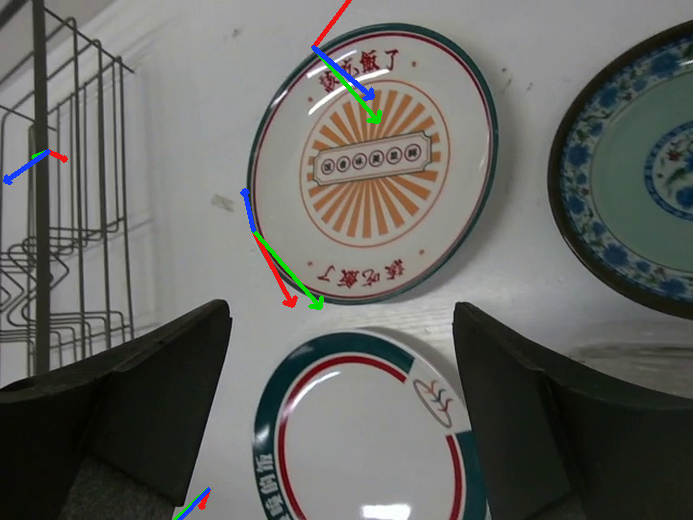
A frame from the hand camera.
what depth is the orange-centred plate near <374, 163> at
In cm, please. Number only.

31.3

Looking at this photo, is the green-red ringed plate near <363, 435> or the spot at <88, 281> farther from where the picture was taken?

spot at <88, 281>

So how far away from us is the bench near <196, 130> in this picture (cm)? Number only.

42.0

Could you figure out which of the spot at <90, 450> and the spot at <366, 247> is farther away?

spot at <366, 247>

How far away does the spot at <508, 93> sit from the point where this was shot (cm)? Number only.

27.0

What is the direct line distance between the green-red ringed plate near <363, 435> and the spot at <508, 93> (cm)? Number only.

24.7

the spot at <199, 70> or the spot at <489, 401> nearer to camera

spot at <489, 401>

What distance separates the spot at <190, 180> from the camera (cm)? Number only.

41.7

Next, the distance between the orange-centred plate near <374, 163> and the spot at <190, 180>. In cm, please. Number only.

20.5

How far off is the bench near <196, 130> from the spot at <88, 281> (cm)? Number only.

22.9

